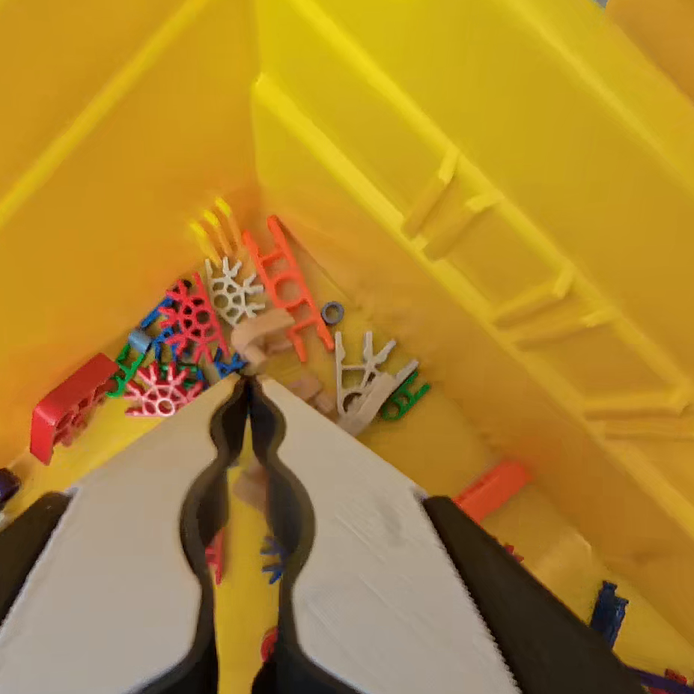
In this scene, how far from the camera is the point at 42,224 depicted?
0.095m

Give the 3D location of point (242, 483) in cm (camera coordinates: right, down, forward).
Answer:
(-2.9, 3.7, 15.4)

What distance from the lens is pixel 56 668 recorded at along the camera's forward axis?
0.060 meters

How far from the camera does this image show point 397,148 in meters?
0.103

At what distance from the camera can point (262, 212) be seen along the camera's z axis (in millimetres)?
165

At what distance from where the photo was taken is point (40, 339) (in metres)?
0.119

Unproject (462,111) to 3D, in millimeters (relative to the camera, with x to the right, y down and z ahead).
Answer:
(13, -29, 88)

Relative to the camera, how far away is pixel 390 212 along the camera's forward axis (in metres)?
0.119

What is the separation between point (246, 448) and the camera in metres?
0.155

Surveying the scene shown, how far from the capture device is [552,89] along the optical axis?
7.5 cm

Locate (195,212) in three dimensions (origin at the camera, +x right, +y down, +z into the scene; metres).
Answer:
(-0.036, -0.029, 0.137)

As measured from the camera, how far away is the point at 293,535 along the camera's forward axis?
0.099 meters
